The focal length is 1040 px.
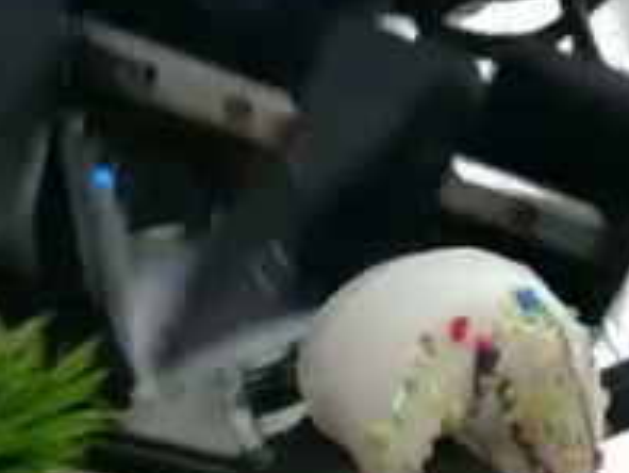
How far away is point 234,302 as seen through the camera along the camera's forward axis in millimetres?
146

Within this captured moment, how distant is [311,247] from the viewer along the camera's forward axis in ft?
0.533

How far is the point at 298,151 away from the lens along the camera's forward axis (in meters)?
0.165

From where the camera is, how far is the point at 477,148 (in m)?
0.207

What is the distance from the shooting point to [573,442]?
0.340ft

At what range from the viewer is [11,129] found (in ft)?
0.528

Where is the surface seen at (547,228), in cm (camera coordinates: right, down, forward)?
(4.7, -0.1, 21.0)

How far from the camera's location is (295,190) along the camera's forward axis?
160 millimetres

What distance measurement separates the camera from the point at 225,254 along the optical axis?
0.147 m

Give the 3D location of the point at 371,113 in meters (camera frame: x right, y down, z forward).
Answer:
(0.009, -0.020, 0.175)

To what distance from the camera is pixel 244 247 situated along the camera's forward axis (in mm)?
148
